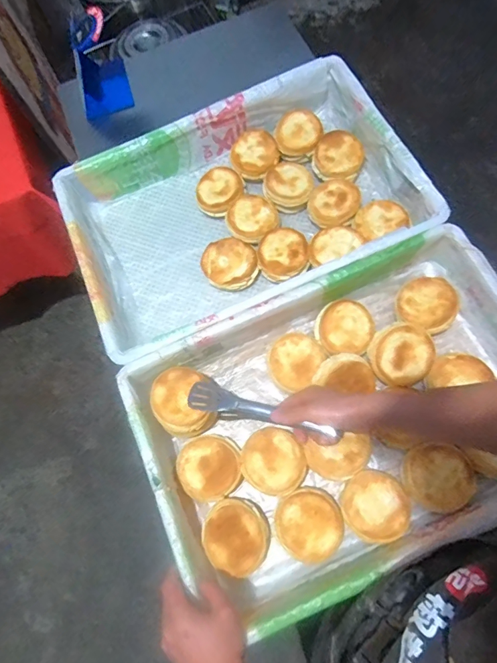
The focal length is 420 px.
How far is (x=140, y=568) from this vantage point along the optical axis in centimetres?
148.3

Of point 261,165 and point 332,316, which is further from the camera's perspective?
point 261,165

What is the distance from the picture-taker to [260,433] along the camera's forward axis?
673 millimetres

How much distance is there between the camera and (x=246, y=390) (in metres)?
0.74

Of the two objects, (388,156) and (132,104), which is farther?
(132,104)

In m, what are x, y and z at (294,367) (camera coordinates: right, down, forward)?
(0.076, 0.061, 0.699)

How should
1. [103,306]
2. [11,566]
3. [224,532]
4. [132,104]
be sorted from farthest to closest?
[11,566]
[132,104]
[103,306]
[224,532]

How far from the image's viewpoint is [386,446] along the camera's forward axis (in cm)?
67.8

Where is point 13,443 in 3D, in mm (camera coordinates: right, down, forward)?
(-906, 431, 1618)

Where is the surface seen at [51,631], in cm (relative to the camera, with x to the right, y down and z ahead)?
(-64.1, 97.7, 136.7)

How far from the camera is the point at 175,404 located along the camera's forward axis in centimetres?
65.6

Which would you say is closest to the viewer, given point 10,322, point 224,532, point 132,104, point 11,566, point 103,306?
point 224,532

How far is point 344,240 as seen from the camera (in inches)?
30.26

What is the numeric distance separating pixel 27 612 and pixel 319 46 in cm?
279.3

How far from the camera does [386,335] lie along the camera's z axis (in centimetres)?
66.8

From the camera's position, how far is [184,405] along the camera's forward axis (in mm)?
655

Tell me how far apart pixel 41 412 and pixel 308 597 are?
142.2cm

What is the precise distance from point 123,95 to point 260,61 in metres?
0.34

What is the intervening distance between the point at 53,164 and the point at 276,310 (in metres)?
0.88

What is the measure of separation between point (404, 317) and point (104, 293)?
52.1 cm

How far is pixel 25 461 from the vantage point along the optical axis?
159.4cm

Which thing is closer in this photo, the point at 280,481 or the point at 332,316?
the point at 280,481

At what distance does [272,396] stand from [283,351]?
84mm
